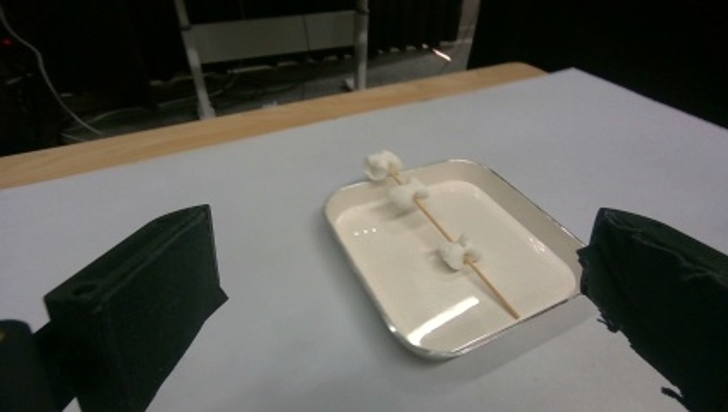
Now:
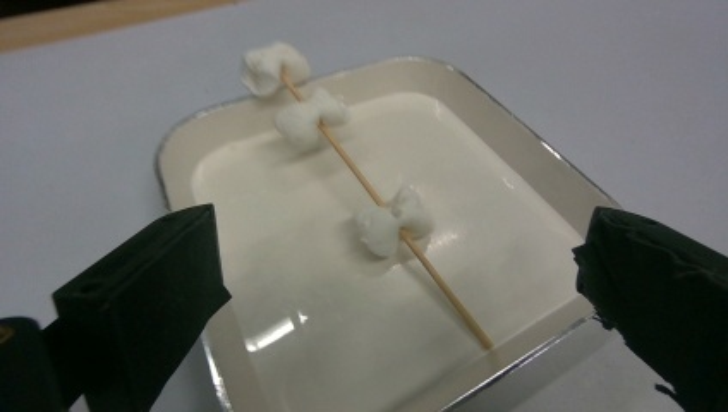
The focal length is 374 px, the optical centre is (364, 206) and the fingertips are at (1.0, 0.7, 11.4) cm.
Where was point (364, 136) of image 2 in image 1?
[435, 205]
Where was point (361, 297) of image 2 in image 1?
[444, 291]
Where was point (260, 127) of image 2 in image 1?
[370, 198]
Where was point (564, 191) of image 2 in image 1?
[559, 242]
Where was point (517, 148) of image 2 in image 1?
[529, 217]
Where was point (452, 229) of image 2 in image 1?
[492, 260]
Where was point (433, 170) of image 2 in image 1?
[479, 227]
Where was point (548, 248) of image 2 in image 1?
[550, 273]
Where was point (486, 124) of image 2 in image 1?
[509, 202]
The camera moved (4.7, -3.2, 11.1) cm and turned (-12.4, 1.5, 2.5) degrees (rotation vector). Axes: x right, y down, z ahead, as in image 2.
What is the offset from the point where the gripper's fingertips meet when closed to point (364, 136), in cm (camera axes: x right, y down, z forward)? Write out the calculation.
Match in image 1: (435, 205)
Lens distortion: small
With the camera's turn undone = (435, 205) rotated by (12.4, -1.5, -2.5) degrees = (425, 120)
Parallax in x = 425 - 364 = 61 px
Pixels from centre = 425 - 364 = 61 px
Depth = (focal length * move right - pixels from centre * move ahead) / parallax = (374 * 4.7 - 61 * 11.1) / 61 = (1757.8 - 677.1) / 61 = 1080.7 / 61 = 17.7 cm
Right of the camera = (x - centre x) * depth / focal length = (364 - 364) * 17.7 / 374 = 0.0 cm
Down from the camera = (y - centre y) * depth / focal length = (136 - 206) * 17.7 / 374 = -3.3 cm
From the fingertips = (right, down, depth) - fingertips = (0.0, -3.3, 17.7) - (1.0, 0.7, 11.4) = (-1.0, -4.0, 6.3) cm
Would the fingertips close on that exact spot? no
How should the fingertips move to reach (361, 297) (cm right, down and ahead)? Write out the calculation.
Match in image 1: (444, 291)
Lens distortion: small
With the camera's turn undone = (444, 291) rotated by (12.4, -1.5, -2.5) degrees = (434, 205)
Parallax in y = 205 - 297 = -92 px
Pixels from centre = 205 - 206 = -1 px
Depth = (focal length * move down - pixels from centre * move ahead) / parallax = (374 * (-3.2) - (-1) * 11.1) / (-92) = (-1196.8 - (-11.1)) / (-92) = -1185.7 / (-92) = 12.9 cm
Right of the camera = (x - centre x) * depth / focal length = (361 - 364) * 12.9 / 374 = -0.1 cm
Down from the camera = (y - centre y) * depth / focal length = (297 - 206) * 12.9 / 374 = 3.1 cm
From the fingertips = (right, down, depth) - fingertips = (-0.1, 3.1, 12.9) - (1.0, 0.7, 11.4) = (-1.1, 2.4, 1.5) cm
Would the fingertips close on that exact spot? no
